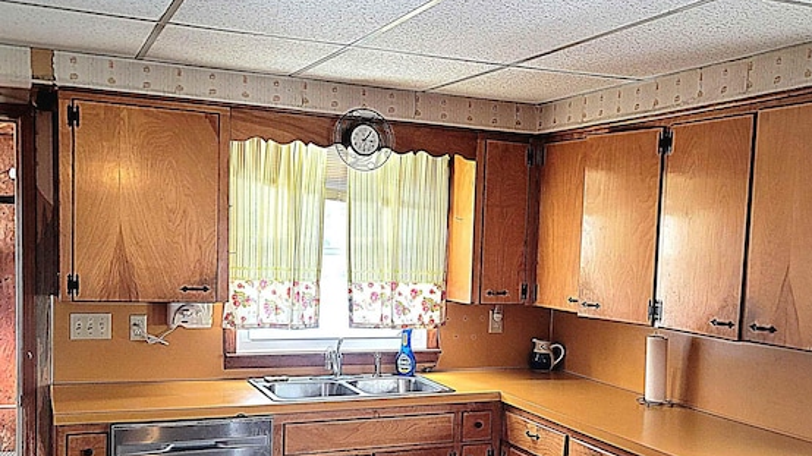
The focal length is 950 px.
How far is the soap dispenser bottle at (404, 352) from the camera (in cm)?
464.5
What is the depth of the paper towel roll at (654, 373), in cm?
406.6
